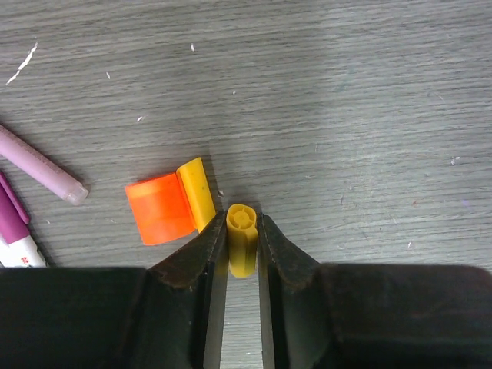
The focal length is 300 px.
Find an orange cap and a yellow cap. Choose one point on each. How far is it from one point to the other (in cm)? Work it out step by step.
Orange cap: pixel (159, 205), depth: about 14.4 cm
Yellow cap: pixel (241, 217), depth: about 13.2 cm
Offset in the image plane: about 4.0 cm
Depth offset = 14.4 - 13.2 = 1.2 cm
Total distance = sqrt(offset in the image plane^2 + depth offset^2) = sqrt(4.0^2 + 1.2^2) = 4.2 cm
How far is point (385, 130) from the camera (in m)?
0.145
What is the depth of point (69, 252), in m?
0.166
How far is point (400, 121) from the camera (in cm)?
14.4
